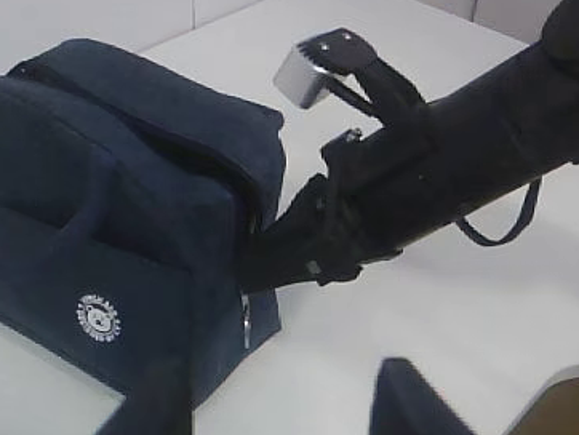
> Estimate the camera's range to pixel (354, 367). Report lengths in centimetres.
57.3
> what is distance of pixel (119, 83) to the camera
Report lengths in centimetres.
47.8
> Is pixel (327, 0) in excess of 60 cm from the lens? Write 1 for yes and 0 for no.
1
